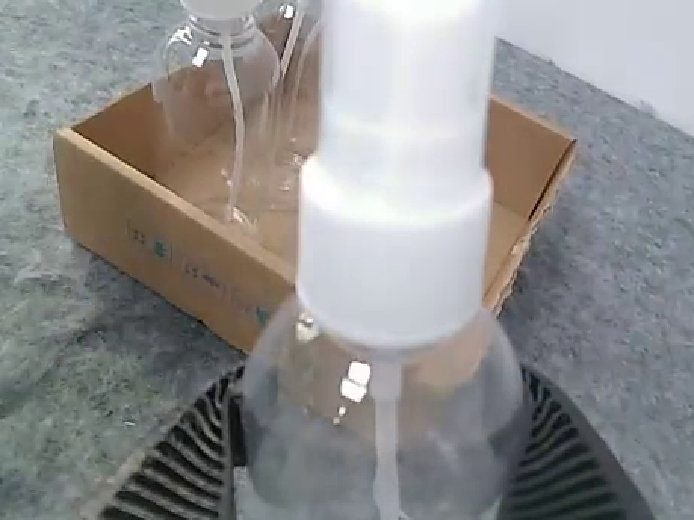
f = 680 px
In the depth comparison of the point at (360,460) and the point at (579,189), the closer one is the point at (360,460).
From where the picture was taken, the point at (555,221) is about 31.9 centimetres away.
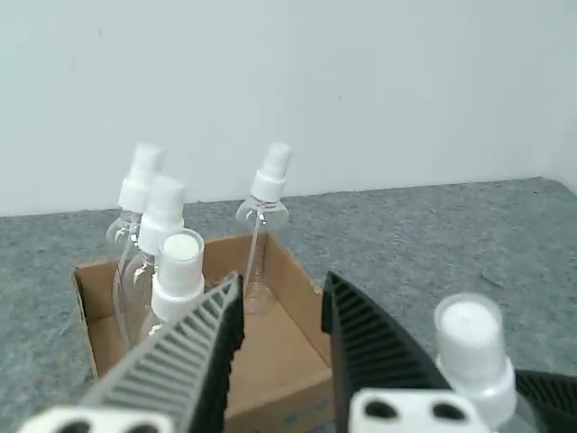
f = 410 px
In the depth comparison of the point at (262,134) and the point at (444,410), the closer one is the point at (444,410).
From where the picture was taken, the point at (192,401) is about 7.5 centimetres away.
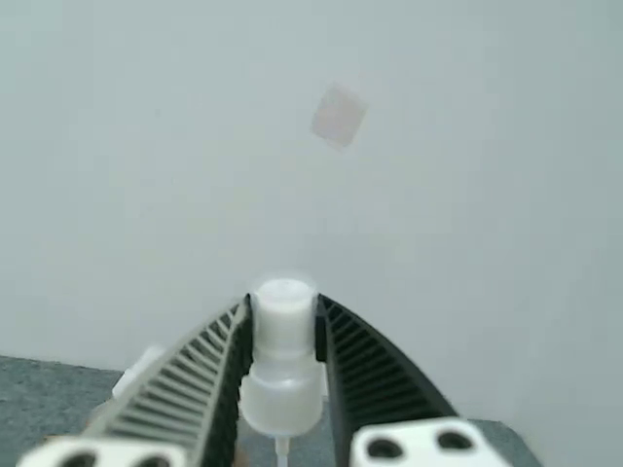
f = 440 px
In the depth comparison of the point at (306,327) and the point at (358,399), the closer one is the point at (358,399).
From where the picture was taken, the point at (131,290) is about 51.1 centimetres away.
